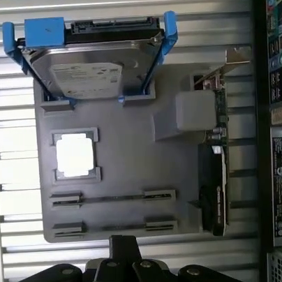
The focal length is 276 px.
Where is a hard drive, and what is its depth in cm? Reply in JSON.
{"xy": [89, 72], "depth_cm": 23.4}
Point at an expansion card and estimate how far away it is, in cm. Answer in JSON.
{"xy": [214, 199], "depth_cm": 26.9}
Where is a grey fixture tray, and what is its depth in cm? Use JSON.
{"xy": [120, 146], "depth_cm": 33.4}
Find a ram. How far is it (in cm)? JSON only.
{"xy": [113, 197], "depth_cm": 33.4}
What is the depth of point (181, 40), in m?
0.343
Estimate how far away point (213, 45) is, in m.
0.343
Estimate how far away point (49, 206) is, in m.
0.335
